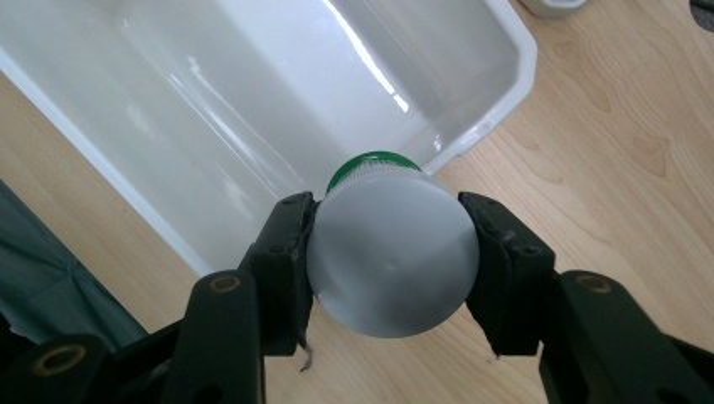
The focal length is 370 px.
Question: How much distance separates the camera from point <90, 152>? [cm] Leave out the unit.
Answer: 15.8

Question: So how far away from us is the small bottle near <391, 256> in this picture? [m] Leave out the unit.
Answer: 0.084

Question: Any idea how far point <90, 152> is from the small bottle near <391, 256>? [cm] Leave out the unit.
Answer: 14.8

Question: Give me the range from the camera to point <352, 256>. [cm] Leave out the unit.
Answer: 8.4

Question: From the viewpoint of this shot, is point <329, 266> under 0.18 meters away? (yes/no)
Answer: yes

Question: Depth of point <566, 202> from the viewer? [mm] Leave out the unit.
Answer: 284

